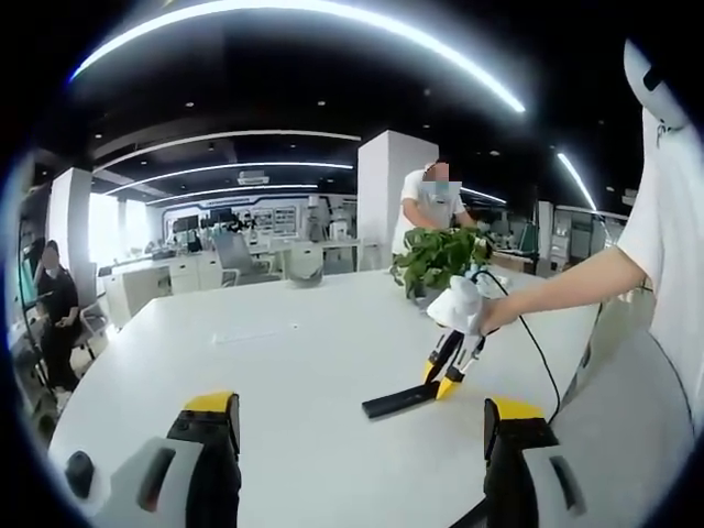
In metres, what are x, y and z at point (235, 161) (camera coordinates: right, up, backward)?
(-2.482, 2.373, -3.530)

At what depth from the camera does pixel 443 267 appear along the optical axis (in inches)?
29.15

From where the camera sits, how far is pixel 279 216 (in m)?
4.311

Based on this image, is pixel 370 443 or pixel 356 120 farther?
pixel 356 120

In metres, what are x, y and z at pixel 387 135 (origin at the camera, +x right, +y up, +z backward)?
(0.311, 1.968, -2.628)

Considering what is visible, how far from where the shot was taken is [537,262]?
5.077 ft

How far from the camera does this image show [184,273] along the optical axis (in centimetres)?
203.2

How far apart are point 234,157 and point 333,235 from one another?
101.45 inches

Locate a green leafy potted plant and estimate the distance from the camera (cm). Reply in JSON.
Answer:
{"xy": [437, 263], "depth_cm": 75.2}

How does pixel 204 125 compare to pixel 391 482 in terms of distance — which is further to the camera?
pixel 204 125

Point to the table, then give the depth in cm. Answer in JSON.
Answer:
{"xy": [286, 363], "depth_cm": 45.5}

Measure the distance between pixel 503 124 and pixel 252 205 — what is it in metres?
4.718

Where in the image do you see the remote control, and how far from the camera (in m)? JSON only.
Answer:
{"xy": [398, 400], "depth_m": 0.341}

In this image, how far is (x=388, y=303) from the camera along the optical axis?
830mm

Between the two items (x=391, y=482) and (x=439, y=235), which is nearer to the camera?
(x=391, y=482)

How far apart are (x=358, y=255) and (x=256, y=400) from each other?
302.6 cm

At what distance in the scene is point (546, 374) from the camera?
358 millimetres

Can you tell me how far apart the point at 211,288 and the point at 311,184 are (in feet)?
10.530

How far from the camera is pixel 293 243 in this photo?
2815mm

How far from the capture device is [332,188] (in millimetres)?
4604
